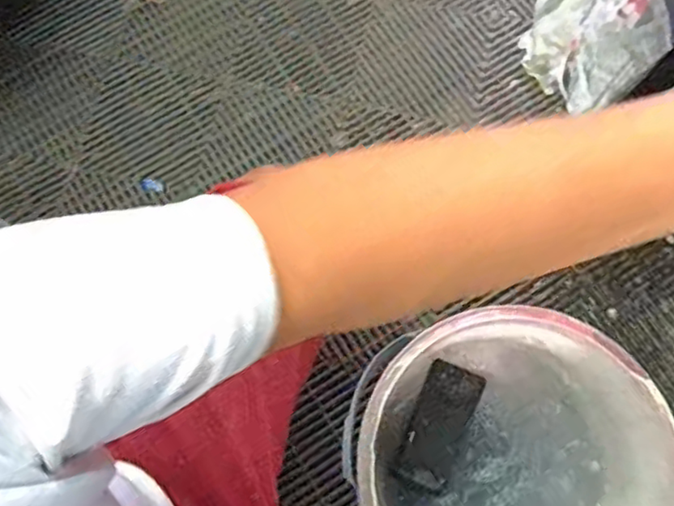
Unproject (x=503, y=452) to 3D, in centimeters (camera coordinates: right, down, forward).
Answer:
(19.2, 22.9, 74.8)

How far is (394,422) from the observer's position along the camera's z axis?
741 millimetres

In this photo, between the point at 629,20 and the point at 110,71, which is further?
the point at 110,71

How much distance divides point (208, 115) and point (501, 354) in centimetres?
60.3

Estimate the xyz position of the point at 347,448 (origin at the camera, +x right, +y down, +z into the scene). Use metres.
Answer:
(0.011, 0.192, 0.638)

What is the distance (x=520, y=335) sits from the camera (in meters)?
0.71

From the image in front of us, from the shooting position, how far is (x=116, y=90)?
104.8cm

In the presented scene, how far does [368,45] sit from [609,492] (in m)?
0.73

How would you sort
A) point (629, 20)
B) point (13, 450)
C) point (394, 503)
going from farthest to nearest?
1. point (394, 503)
2. point (629, 20)
3. point (13, 450)

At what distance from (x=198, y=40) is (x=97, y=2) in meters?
0.18

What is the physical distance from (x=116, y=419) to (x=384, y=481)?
514mm

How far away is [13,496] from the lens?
0.23m

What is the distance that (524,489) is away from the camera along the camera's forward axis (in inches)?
29.00

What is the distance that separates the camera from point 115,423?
275 millimetres

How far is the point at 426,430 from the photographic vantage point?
0.74 metres

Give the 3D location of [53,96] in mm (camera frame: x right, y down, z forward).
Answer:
(-456, -251, 1031)

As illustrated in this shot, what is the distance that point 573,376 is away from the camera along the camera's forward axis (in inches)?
29.88

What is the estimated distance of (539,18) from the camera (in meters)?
0.99

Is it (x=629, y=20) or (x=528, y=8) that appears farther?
(x=528, y=8)

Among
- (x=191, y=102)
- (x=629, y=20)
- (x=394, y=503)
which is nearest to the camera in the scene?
(x=629, y=20)

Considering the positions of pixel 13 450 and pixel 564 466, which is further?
pixel 564 466

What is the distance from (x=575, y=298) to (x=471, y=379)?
289mm

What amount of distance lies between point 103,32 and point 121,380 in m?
0.95
